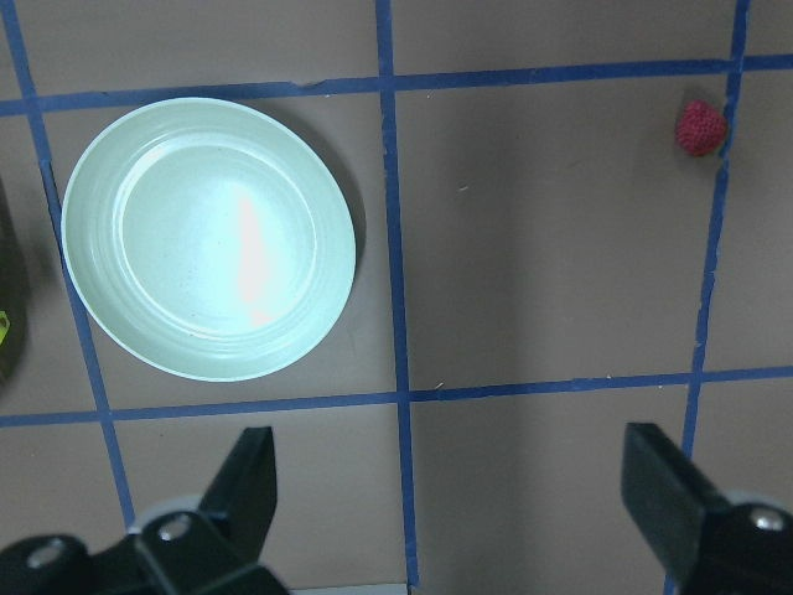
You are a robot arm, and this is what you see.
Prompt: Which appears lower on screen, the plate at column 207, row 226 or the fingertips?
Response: The fingertips

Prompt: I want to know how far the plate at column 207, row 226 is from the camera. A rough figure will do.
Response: About 41 cm

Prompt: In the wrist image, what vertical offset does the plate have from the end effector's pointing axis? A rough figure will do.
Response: Up by 3 cm

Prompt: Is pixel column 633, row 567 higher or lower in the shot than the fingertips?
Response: Lower

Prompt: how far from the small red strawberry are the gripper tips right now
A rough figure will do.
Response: About 33 cm

